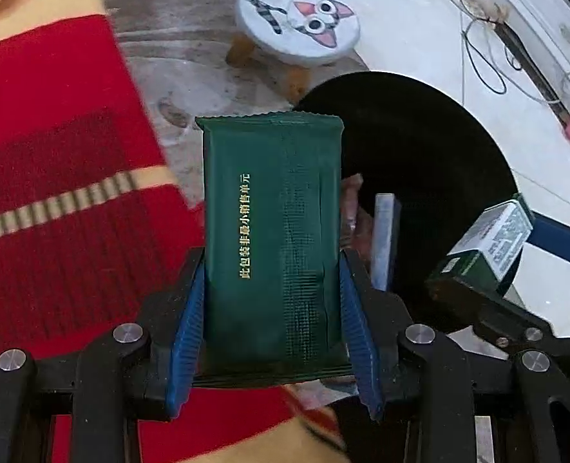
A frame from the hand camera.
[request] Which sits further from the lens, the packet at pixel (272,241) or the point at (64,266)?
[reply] the point at (64,266)
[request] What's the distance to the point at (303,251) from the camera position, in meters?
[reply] 0.115m
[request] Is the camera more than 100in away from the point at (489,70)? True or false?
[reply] false
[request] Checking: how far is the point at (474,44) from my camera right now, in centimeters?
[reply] 113.1cm
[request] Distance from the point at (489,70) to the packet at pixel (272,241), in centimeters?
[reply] 130.9cm
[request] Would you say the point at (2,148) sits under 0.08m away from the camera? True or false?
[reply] false
